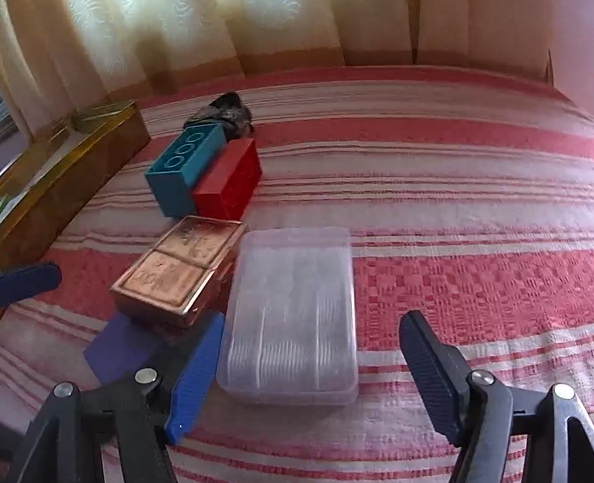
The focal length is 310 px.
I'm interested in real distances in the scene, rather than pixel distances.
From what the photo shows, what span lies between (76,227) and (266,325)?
0.222 meters

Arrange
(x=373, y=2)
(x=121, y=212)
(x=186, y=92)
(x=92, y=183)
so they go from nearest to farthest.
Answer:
(x=121, y=212), (x=92, y=183), (x=373, y=2), (x=186, y=92)

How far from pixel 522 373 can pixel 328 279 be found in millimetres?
101

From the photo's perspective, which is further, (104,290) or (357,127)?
(357,127)

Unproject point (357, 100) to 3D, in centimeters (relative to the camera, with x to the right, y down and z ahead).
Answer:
(6.5, -15.4, 30.6)

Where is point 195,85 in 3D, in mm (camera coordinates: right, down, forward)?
(-168, -251, 431)

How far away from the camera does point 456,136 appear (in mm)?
235

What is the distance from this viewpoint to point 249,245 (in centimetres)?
14.4

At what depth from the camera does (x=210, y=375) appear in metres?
0.092

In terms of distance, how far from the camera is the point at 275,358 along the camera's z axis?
107 millimetres

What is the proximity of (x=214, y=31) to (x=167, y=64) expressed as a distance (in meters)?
0.108

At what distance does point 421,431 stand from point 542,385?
0.062m

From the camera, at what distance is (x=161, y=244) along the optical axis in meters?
0.150

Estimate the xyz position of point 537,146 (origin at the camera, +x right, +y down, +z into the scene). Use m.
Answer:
(0.229, -0.090, 0.215)

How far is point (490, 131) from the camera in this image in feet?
0.777

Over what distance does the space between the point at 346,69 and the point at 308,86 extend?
74 mm

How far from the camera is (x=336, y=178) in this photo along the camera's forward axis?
0.692 ft

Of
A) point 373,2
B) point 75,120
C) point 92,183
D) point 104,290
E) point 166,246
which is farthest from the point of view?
point 75,120

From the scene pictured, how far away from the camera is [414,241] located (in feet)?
0.533

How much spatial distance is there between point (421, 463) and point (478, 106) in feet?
1.119

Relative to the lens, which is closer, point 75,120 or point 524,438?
point 524,438

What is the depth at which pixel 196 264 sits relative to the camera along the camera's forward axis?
138mm

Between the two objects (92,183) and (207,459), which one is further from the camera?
(92,183)
